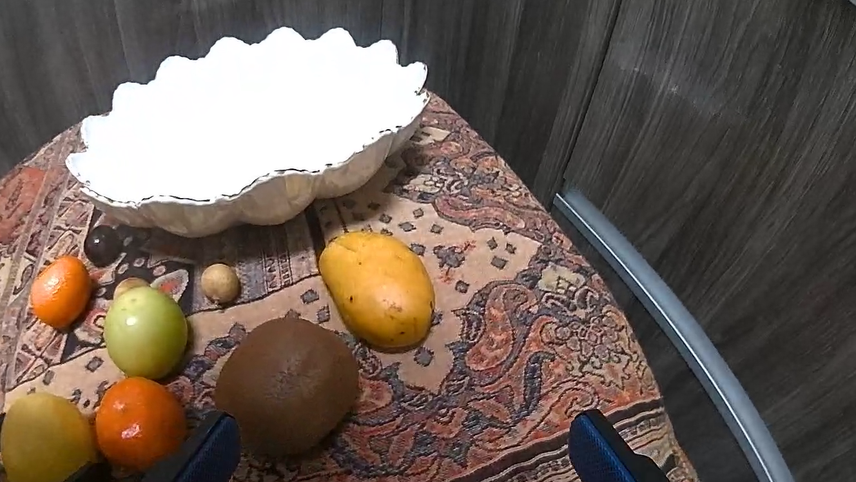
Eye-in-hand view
Q: If a gradient fades the image to black at its bottom edge, which of the mango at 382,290 or the kiwi would be dimmed more?
A: the kiwi
Q: To tow the kiwi further from the centre of the photo, which side of it should the rope be tied to, right or left?
A: left
Q: Which side should I shove the white bowl at 242,133 from, right or left, so it slides out of the frame across the more distant side edge?
A: left
